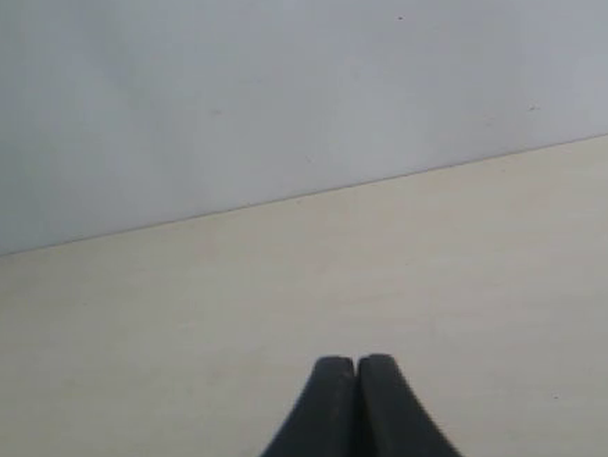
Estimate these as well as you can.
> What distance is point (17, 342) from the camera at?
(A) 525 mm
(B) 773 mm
B
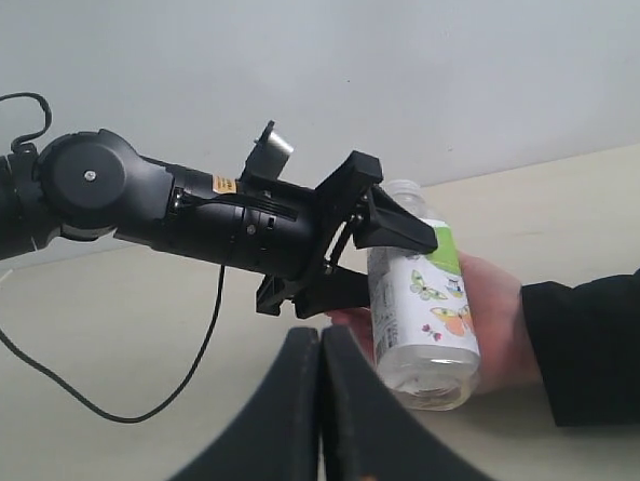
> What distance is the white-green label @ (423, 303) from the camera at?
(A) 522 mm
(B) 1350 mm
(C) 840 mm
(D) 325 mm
D
